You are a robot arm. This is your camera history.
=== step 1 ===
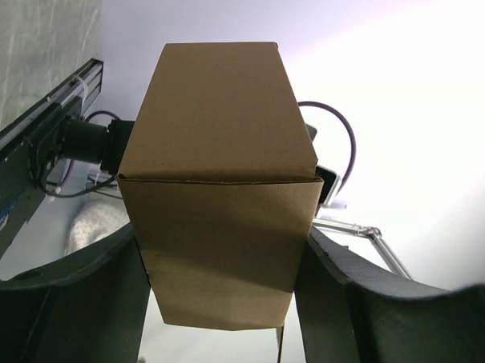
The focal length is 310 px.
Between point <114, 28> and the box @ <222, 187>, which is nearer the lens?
the box @ <222, 187>
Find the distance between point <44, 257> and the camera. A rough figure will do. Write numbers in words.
fifty-three centimetres
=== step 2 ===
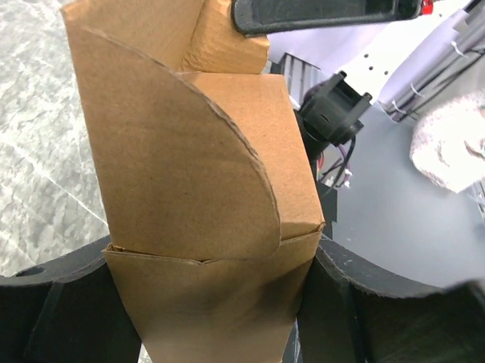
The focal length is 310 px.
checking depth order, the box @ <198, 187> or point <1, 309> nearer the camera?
point <1, 309>
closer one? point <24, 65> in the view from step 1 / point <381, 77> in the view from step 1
point <24, 65> in the view from step 1
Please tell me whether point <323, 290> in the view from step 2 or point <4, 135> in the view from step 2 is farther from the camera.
point <4, 135> in the view from step 2
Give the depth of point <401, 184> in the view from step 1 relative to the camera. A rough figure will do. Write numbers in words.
one hundred centimetres
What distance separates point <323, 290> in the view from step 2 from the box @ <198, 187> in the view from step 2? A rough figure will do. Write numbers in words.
five centimetres
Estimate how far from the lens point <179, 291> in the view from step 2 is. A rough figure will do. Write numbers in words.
ten centimetres
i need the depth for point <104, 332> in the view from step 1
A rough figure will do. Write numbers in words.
nine centimetres
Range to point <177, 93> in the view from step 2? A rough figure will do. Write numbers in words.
six centimetres
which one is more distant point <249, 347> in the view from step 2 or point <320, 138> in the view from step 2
point <320, 138> in the view from step 2
